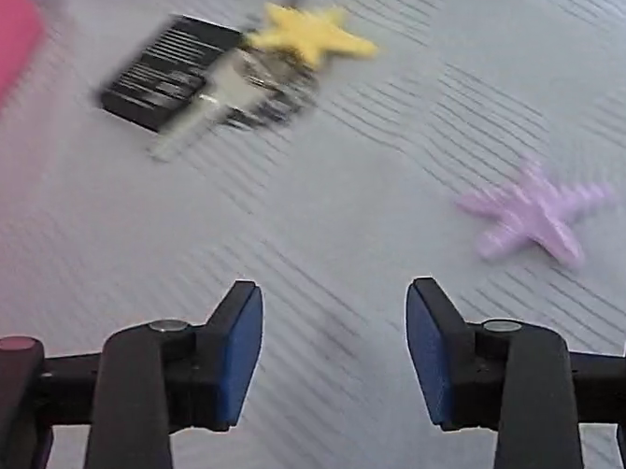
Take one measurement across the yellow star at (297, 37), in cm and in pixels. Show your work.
Physical size ≈ 5.3 cm
Opposite edges: (249, 35), (369, 40)
Apparent size = √((369 − 249)² + (40 − 35)²) = 120 px
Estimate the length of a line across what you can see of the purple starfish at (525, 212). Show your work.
Physical size ≈ 4.4 cm
Opposite edges: (457, 205), (582, 219)
Apparent size = √((582 − 457)² + (219 − 205)²) = 126 px
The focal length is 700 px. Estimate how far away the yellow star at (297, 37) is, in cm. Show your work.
Distance from the camera = focal length × physical size / apparent size = 700 × 5.3 / 120 = 30.9 cm
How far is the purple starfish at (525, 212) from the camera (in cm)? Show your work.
Distance from the camera = focal length × physical size / apparent size = 700 × 4.4 / 126 = 24.4 cm
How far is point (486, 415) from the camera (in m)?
0.091
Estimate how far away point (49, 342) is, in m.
0.227
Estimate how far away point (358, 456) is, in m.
0.183
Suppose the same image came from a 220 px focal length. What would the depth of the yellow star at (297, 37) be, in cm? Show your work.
Distance from the camera = focal length × physical size / apparent size = 220 × 5.3 / 120 = 9.7 cm
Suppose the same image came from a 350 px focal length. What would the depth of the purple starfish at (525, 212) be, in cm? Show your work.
Distance from the camera = focal length × physical size / apparent size = 350 × 4.4 / 126 = 12.2 cm
